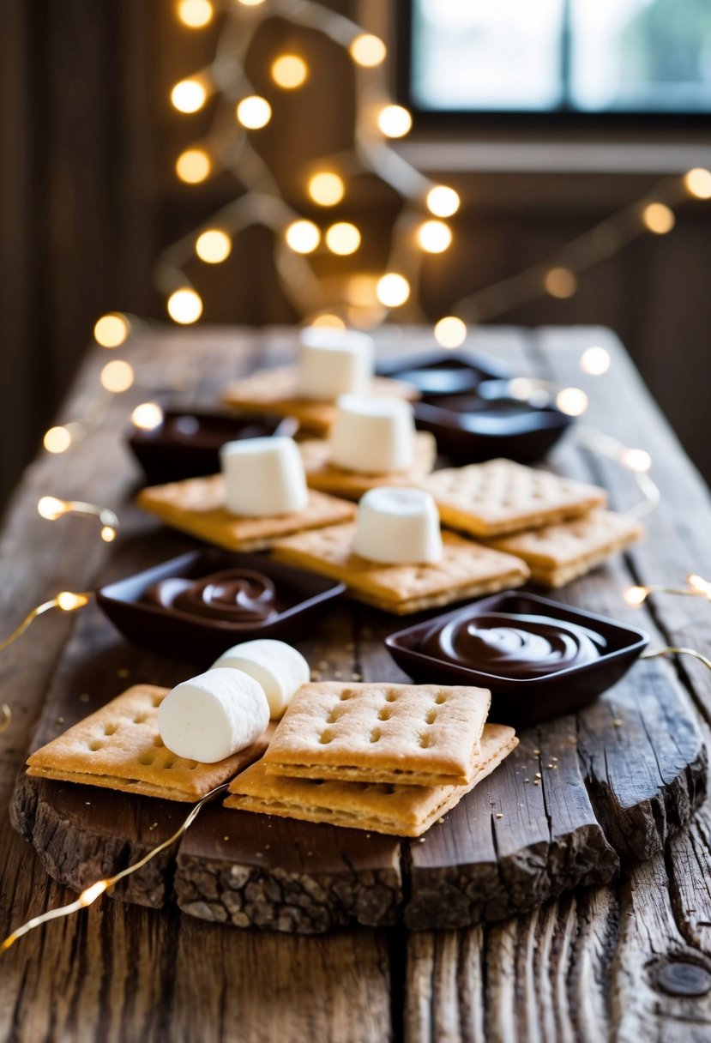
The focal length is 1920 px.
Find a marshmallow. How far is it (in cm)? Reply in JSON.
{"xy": [213, 715], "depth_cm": 52.0}
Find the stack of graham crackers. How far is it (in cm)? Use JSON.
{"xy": [376, 755], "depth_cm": 50.4}
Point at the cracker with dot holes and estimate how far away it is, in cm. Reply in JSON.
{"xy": [366, 795], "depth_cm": 50.9}
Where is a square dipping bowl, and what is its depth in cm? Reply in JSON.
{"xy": [522, 689], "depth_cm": 55.1}
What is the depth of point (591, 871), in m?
0.517
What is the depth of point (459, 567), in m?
0.657
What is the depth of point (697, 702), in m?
0.600
